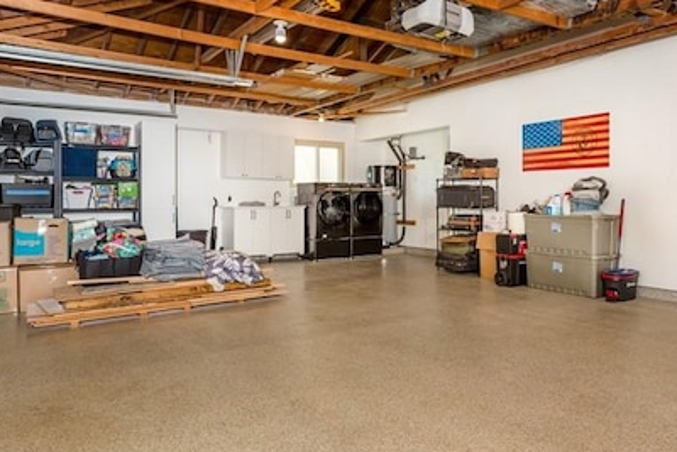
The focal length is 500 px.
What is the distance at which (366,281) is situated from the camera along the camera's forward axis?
23.0ft

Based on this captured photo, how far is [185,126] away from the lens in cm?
936

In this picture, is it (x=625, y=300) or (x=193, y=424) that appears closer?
(x=193, y=424)

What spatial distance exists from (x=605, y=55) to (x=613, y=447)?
525 cm

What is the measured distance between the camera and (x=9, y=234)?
5443 mm

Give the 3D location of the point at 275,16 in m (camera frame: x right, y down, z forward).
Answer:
(-0.57, -1.95, 4.65)

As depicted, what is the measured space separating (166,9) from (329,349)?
4108 millimetres

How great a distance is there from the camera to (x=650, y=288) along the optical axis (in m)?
5.60

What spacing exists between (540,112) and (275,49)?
378 centimetres

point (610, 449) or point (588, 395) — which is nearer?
point (610, 449)

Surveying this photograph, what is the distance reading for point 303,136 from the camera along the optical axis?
10.6m

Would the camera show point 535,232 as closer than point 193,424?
No

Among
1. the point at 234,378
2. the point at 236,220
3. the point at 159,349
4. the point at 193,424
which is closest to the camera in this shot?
the point at 193,424

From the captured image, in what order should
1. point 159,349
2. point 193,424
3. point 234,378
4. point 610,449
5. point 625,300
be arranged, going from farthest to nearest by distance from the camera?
point 625,300 > point 159,349 > point 234,378 > point 193,424 > point 610,449

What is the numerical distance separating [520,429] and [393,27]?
3.89 metres

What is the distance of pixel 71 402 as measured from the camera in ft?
10.1

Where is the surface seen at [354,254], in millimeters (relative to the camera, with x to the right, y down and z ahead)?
(339, 524, 9556)

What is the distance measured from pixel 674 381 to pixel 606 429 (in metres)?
0.97

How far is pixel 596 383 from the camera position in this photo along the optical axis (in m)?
3.06

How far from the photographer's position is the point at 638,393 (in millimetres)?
2884

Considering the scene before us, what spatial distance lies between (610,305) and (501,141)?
10.4 ft

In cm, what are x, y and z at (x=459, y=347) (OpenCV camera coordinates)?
(94, 93, 386)

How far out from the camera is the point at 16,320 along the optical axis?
16.8ft
